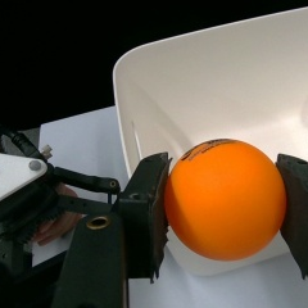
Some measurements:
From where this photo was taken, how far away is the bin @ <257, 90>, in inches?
12.5
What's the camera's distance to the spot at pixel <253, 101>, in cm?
32.9
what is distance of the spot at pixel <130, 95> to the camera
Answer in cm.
26.6
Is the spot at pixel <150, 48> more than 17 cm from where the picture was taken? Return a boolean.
true
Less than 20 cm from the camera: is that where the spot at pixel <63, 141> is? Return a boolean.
false
